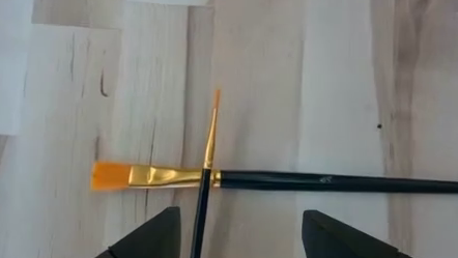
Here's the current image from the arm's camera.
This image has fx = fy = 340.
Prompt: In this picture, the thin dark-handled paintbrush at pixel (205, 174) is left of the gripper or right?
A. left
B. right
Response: A

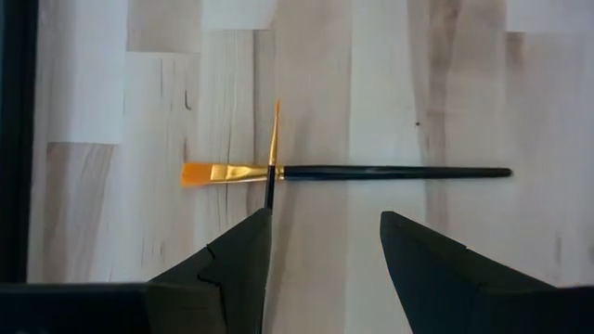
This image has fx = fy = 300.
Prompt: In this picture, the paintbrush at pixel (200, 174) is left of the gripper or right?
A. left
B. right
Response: A

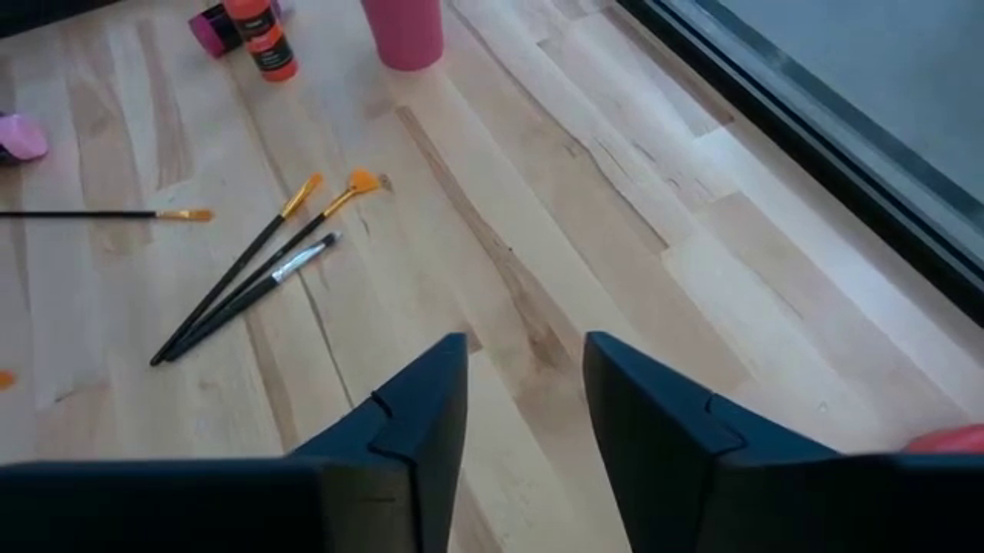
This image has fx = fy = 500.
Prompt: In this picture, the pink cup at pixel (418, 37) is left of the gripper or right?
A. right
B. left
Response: B

